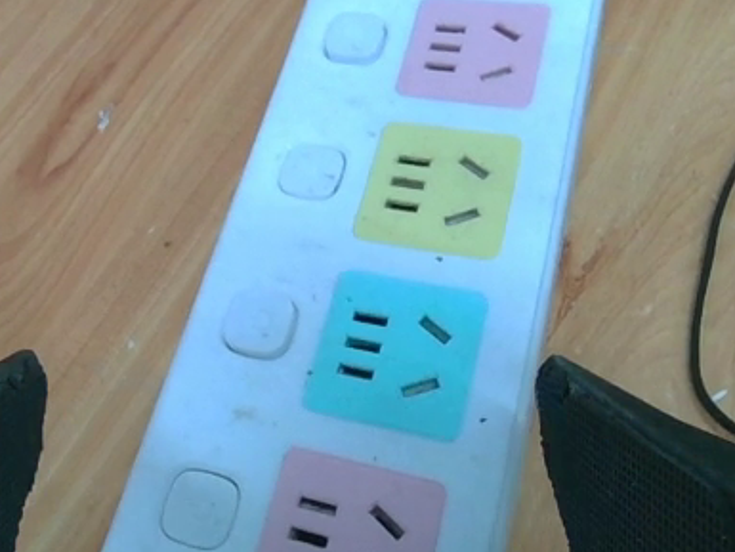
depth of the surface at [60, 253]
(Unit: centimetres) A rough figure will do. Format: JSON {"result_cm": 24}
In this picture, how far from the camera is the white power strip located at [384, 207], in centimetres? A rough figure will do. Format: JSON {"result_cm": 19}
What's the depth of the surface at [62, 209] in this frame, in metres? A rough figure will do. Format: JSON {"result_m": 0.24}
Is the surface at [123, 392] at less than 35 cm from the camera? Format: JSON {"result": true}
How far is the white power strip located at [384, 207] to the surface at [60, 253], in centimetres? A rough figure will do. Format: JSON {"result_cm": 10}
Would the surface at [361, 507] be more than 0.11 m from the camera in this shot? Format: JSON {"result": true}
